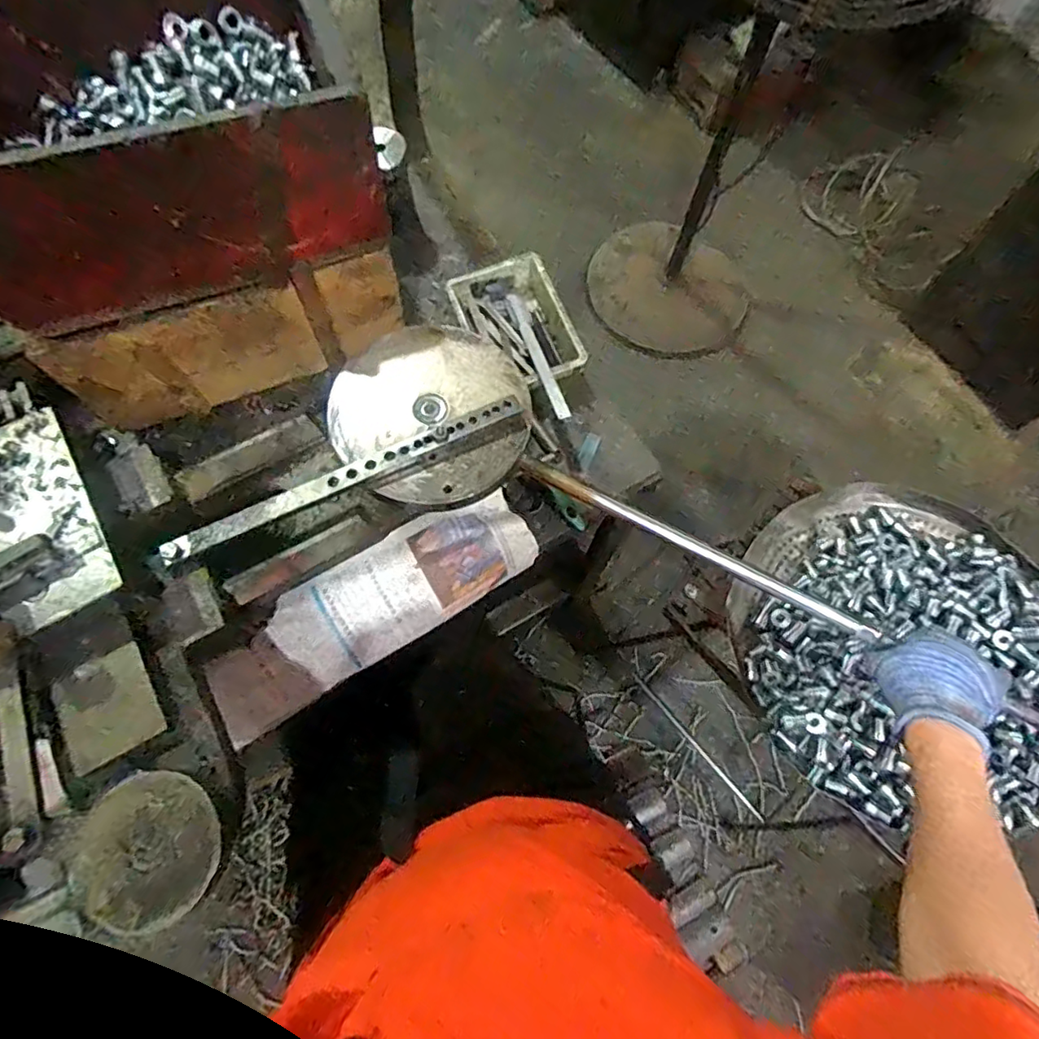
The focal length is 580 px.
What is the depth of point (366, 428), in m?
0.531
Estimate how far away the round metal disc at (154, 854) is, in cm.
40.2
